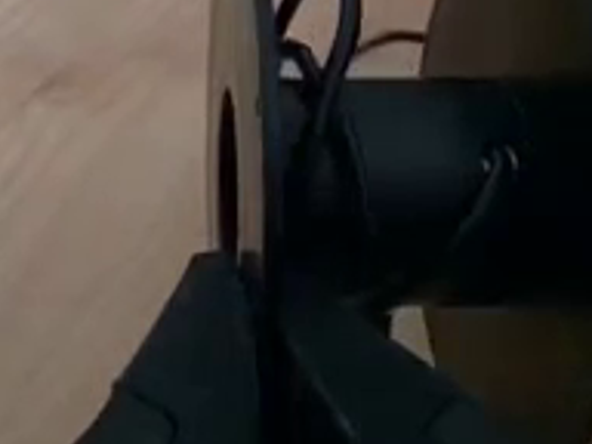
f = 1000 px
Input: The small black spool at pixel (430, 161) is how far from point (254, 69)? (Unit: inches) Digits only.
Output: 1.0
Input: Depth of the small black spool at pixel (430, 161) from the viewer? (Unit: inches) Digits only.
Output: 4.6
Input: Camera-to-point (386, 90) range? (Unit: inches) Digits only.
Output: 4.9
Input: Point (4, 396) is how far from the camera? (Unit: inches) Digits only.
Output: 7.1
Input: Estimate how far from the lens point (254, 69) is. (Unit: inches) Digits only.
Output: 4.1
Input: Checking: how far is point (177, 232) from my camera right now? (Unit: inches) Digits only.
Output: 8.6
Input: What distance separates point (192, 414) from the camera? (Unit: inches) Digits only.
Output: 2.8
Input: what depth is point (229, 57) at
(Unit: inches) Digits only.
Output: 4.9
